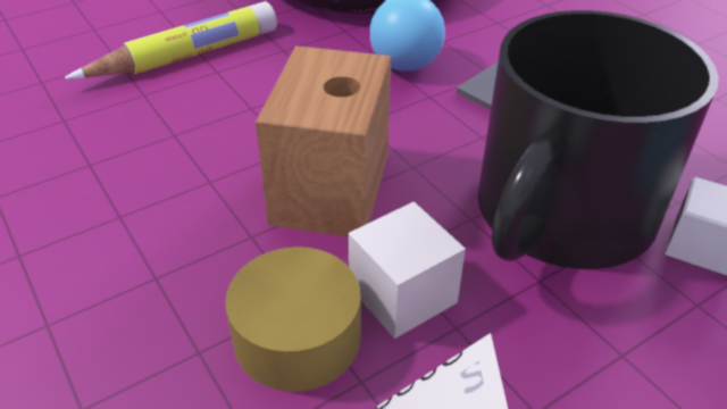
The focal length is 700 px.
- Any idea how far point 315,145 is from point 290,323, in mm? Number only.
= 74
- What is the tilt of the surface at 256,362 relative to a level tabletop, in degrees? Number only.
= 90
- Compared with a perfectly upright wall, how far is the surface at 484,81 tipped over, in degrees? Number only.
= 90
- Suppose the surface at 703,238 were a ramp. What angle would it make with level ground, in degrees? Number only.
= 90
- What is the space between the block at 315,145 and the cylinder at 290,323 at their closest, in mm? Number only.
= 32
